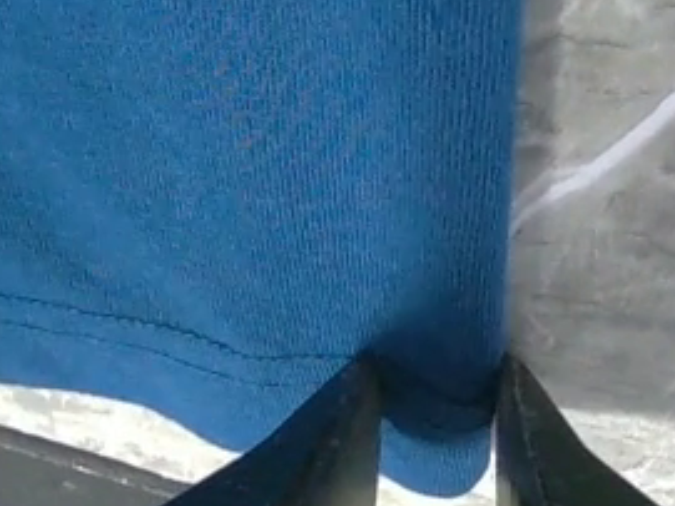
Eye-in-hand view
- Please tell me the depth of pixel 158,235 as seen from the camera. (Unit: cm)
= 13.5
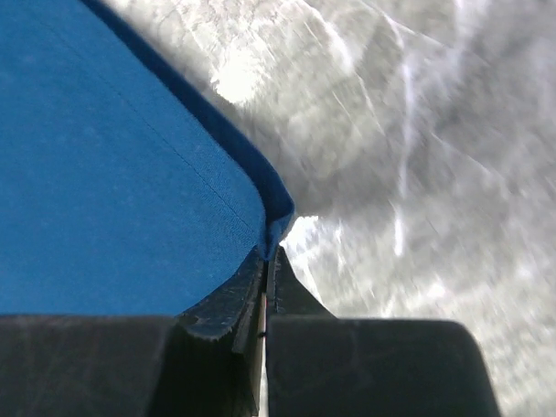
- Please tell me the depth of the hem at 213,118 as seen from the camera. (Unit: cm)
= 15.2
